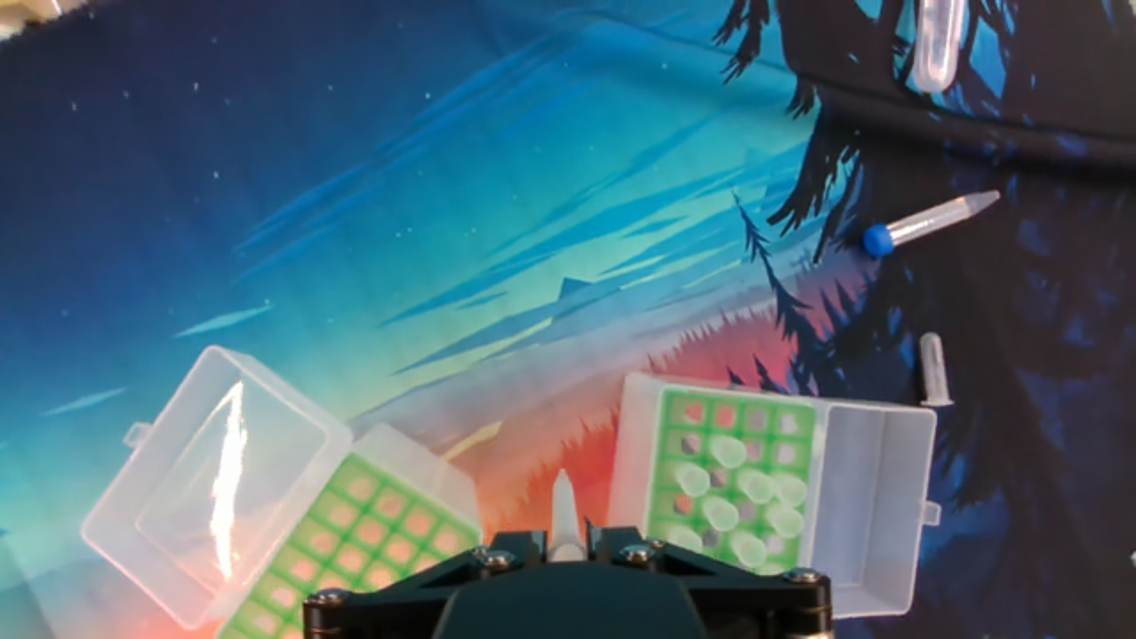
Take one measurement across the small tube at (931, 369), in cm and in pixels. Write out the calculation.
True size ≈ 5.4 cm
Opposite edges: (925, 334), (938, 407)
Size in pixels = √((938 - 925)² + (407 - 334)²) = 74 px
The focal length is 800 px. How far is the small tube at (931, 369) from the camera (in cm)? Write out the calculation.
Depth = focal length · true size / size in pixels = 800 · 5.4 / 74 = 58.4 cm
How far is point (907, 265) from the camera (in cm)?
58.8
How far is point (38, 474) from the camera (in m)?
0.521
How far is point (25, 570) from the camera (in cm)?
52.1
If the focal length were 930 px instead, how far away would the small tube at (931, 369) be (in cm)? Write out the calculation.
Depth = focal length · true size / size in pixels = 930 · 5.4 / 74 = 67.9 cm
